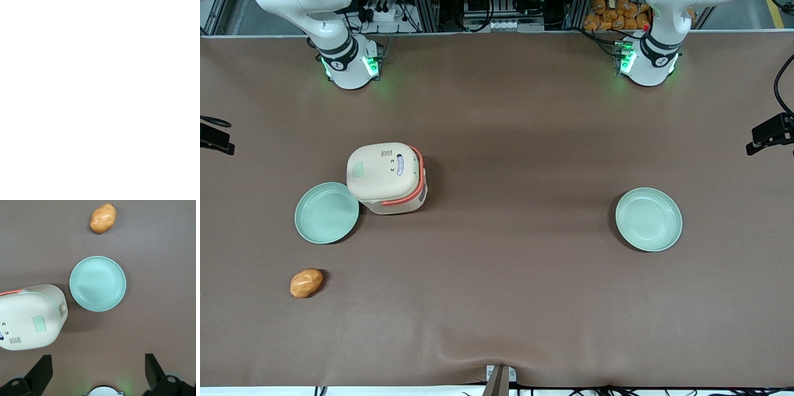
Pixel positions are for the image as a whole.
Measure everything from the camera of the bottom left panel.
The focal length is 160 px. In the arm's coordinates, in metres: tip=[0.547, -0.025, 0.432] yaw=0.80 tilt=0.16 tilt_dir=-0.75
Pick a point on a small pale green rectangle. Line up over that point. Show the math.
Small pale green rectangle: pixel (39, 323)
Where the gripper would land: (106, 279)
Offset right in the picture ≈ -0.179 m
Offset up in the picture ≈ -0.084 m
Picture right, in the arm's axes = (cos(yaw), sin(yaw)) = (cos(0.80), sin(0.80)) = (0.697, 0.717)
Picture up, in the arm's axes = (-sin(yaw), cos(yaw)) = (-0.717, 0.697)
Move = offset right × picture right + offset up × picture up = -0.179 × (0.697, 0.717) + (-0.084) × (-0.717, 0.697) = (-0.065, -0.187) m
Target = tip + move = (0.547, -0.025) + (-0.065, -0.187) = (0.482, -0.212) m
Distance to move = √((-0.065)² + (-0.187)²) = 0.198 m
Lined up already (within 0.02 m)? 0.198 ≥ 0.02, so no
